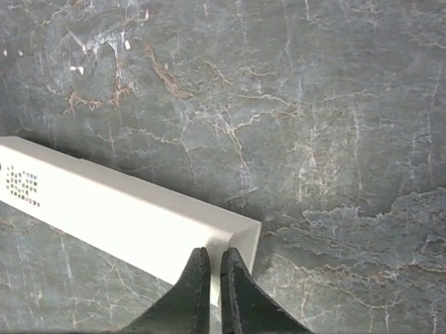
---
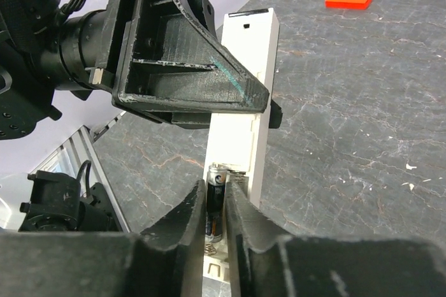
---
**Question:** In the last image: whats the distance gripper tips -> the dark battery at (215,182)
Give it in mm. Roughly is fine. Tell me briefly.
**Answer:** Distance is 7 millimeters.

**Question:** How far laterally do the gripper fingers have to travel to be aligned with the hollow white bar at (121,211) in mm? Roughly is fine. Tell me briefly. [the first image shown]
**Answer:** Approximately 37 millimeters left.

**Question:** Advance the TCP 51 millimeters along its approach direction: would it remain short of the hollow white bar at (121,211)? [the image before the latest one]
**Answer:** Nope

